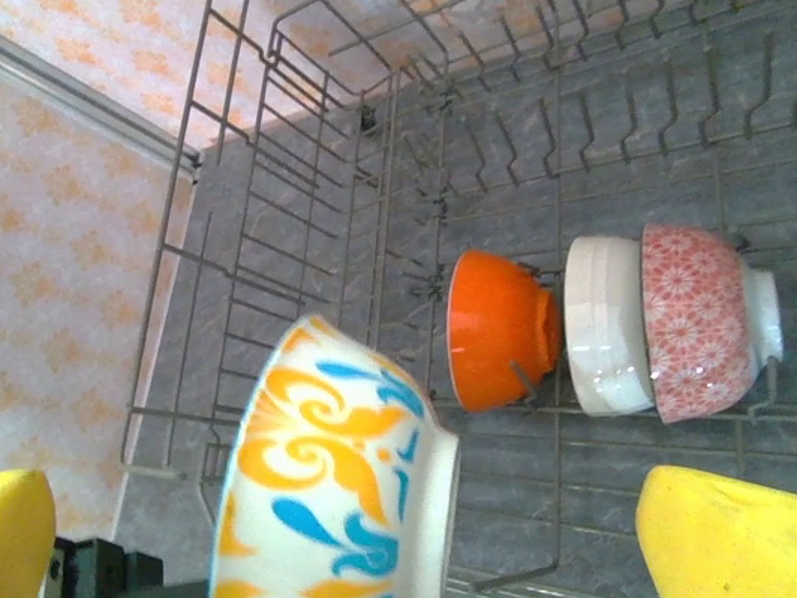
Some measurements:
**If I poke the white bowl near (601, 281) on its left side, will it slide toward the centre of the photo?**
No

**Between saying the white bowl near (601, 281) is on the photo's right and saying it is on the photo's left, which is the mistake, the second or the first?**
The second

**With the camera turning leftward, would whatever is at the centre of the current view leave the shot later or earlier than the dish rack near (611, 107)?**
Later

